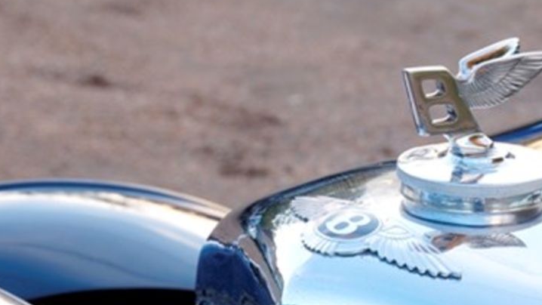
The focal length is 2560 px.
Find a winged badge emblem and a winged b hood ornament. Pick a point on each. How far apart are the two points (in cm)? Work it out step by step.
Winged badge emblem: at (386, 235), depth ≈ 142.6 cm
Winged b hood ornament: at (466, 149), depth ≈ 144.2 cm
Difference in the image plane ≈ 6.7 cm
Depth difference = 144.2 - 142.6 = 1.6 cm
Distance = sqrt(difference in the image plane^2 + depth difference^2) = sqrt(6.7^2 + 1.6^2) = 6.9 cm
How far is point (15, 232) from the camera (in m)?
1.80
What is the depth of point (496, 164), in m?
1.44
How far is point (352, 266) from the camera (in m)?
1.42
